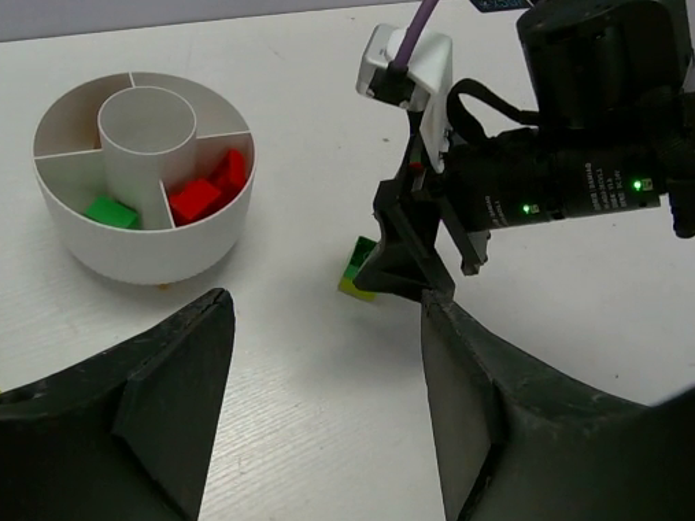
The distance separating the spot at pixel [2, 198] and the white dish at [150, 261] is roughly 0.16 m.
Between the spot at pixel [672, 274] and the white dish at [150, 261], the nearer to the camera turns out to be the white dish at [150, 261].
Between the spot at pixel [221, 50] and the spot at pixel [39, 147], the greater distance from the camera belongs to the spot at pixel [221, 50].
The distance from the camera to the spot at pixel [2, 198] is 0.42 m.
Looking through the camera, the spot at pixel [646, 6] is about 0.23 m away.
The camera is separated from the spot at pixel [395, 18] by 0.69 m.
